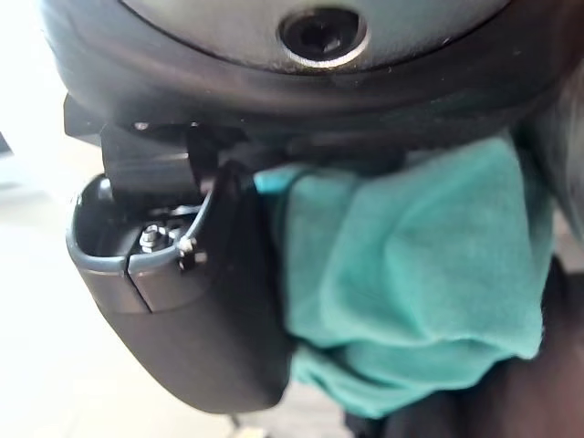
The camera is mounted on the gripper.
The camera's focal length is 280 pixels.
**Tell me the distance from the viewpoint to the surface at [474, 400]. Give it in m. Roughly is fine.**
0.13m

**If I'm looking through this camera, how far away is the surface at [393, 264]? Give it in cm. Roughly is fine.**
7cm

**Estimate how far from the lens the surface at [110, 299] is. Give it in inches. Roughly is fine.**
2in

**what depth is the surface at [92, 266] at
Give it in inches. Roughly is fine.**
2in

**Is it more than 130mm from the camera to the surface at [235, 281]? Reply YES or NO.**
NO

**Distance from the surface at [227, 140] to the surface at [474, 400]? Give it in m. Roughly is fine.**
0.16m

